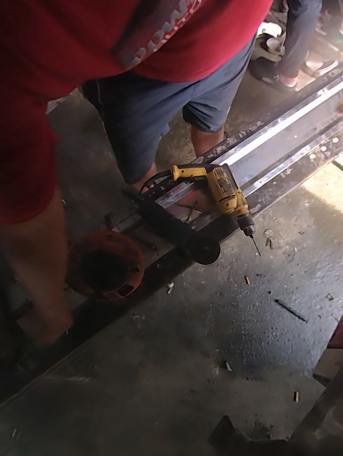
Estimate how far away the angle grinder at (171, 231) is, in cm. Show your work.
Endpoints: (123, 193), (220, 254)
Real size ≈ 34.5 cm
Size in pixels = √((220 − 123)² + (254 − 193)²) = 115 px
Focal length ≈ 240 px
Depth = focal length × real size ÷ size in pixels = 240 × 34.5 ÷ 115 = 72.0 cm
